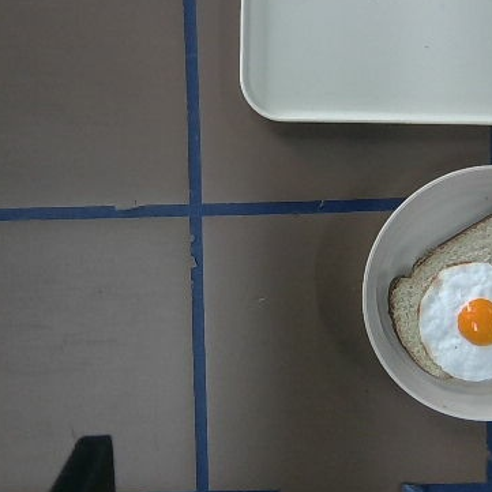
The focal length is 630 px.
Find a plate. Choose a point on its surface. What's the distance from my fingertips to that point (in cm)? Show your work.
Where the fingertips would meet: at (300, 451), depth ≈ 16.0 cm
Plate: at (453, 202), depth ≈ 48.9 cm
Forward = object depth − fingertip depth = 48.9 − 16.0 = 32.9 cm
Right of the fingertips ≈ 14.3 cm
Down from the fingertips ≈ -7.5 cm
Total distance = √(forward² + right² + down²) = √(32.9² + 14.3² + (-7.5)²) = 36.6 cm
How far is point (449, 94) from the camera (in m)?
0.494
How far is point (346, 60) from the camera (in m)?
0.492
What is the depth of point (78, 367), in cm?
51.0
